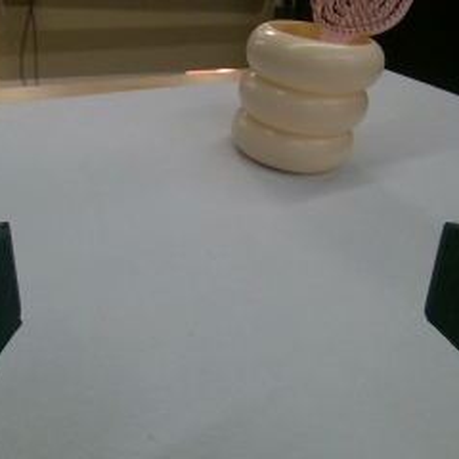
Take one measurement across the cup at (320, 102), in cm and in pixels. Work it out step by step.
Actual size ≈ 10.0 cm
Edges: (239, 81), (365, 114)
Size in the image = √((365 − 239)² + (114 − 81)²) = 130 px
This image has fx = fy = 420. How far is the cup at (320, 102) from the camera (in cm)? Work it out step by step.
Distance from the camera = focal length × actual size ÷ size in the image = 420 × 10.0 ÷ 130 = 32.3 cm
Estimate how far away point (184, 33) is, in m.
1.604
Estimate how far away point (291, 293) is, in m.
0.225
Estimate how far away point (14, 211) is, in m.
0.258
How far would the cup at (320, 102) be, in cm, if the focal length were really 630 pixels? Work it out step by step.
Distance from the camera = focal length × actual size ÷ size in the image = 630 × 10.0 ÷ 130 = 48.5 cm
